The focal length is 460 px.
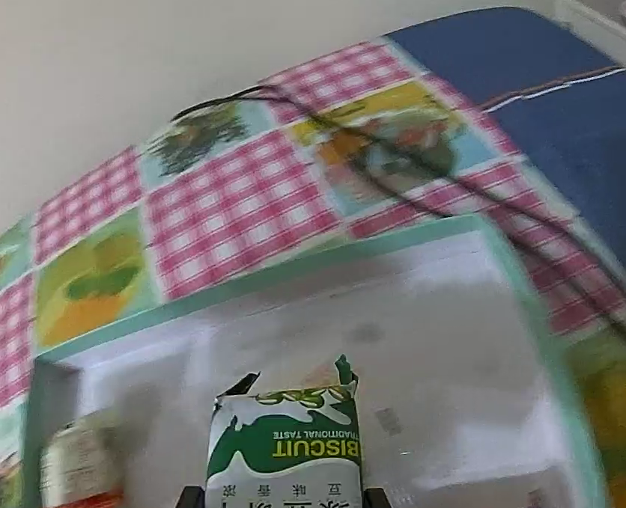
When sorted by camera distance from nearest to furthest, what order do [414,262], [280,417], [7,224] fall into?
[280,417]
[414,262]
[7,224]

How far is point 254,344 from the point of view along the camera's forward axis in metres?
0.25

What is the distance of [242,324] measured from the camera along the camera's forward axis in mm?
257

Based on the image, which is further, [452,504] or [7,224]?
[7,224]

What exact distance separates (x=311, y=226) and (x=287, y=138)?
9.7 centimetres

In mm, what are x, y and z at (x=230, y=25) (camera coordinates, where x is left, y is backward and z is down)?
(69, -387, -217)

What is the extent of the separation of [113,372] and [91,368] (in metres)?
0.02

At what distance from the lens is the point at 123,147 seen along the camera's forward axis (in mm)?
421

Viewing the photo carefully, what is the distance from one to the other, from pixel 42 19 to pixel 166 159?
17.9 centimetres

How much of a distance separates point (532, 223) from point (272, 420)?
0.677 feet

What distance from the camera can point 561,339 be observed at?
0.21 meters

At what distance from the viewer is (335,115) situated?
0.35 meters

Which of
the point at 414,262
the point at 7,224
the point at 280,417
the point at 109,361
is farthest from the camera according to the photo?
the point at 7,224

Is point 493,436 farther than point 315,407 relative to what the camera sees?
Yes

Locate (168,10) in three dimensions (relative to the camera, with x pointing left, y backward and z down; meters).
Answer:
(0.118, -0.357, -0.225)

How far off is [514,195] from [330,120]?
0.494 feet

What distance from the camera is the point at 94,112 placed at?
38.9cm

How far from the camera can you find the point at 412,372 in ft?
0.70

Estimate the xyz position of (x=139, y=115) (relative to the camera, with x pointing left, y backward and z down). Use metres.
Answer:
(0.159, -0.409, -0.141)

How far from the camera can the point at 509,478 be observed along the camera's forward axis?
0.562 ft

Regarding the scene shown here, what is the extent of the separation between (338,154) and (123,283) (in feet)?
0.57

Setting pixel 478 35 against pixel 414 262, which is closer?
pixel 414 262

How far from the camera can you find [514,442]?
0.18m
